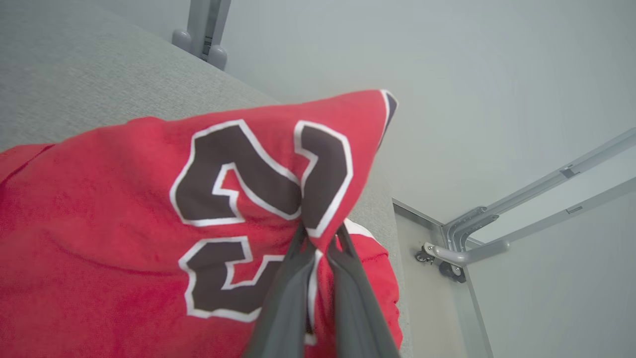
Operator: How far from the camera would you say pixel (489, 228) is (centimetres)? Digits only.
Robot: 86.5
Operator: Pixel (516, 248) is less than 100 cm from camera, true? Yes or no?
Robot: Yes.
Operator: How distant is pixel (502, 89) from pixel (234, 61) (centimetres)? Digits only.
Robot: 61.4
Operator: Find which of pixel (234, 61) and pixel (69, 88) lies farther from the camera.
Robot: pixel (234, 61)
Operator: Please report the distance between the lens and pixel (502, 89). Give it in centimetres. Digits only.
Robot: 54.1
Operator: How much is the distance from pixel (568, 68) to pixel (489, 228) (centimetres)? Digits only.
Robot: 54.5
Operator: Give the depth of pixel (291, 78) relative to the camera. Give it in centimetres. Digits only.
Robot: 57.7
